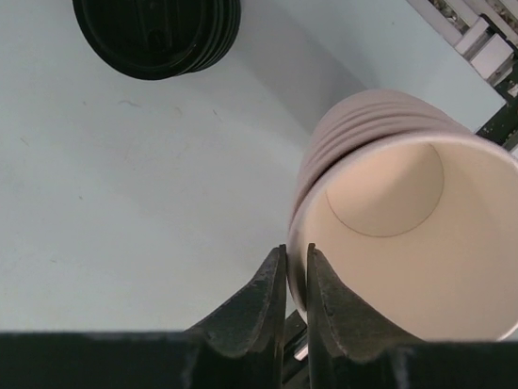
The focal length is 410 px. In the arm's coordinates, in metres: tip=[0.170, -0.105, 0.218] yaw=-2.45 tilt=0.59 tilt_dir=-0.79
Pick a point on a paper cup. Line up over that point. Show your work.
Paper cup: at (422, 213)
Spot straight below the gripper: (310, 156)
Offset right in the picture ≈ 0.062 m
Offset up in the picture ≈ -0.005 m
Picture right, in the arm's axes = (cos(yaw), sin(yaw)) = (cos(-2.45), sin(-2.45)) = (-0.770, -0.638)
Picture up, in the arm's axes = (-sin(yaw), cos(yaw)) = (0.638, -0.770)
Move = offset right · picture right + offset up · picture up = 0.062 · (-0.770, -0.638) + (-0.005) · (0.638, -0.770) = (-0.051, -0.036) m
New position = tip + move = (0.170, -0.105) + (-0.051, -0.036) = (0.119, -0.141) m
Distance to move = √((-0.051)² + (-0.036)²) = 0.062 m
Lined up already (within 0.02 m)? 0.062 ≥ 0.02, so no
